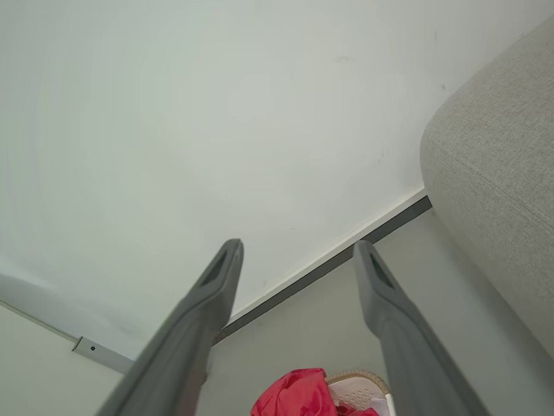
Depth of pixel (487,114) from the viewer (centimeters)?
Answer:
~29.6 centimetres.
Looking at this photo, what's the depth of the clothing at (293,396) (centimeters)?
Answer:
~44.5 centimetres.
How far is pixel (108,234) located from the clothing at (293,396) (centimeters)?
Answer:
~65.3 centimetres.
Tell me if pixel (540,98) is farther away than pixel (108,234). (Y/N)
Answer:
N.
